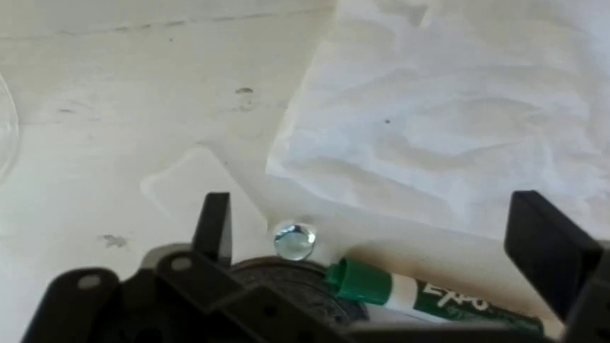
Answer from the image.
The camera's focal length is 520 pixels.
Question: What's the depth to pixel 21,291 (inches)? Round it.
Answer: around 10 inches

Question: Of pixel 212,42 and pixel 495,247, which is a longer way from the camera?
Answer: pixel 495,247

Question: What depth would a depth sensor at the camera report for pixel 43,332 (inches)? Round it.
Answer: around 4 inches

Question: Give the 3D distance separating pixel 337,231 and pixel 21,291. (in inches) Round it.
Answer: around 6 inches

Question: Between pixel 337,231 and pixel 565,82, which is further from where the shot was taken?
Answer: pixel 337,231

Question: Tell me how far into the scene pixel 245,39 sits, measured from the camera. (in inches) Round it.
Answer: around 8 inches

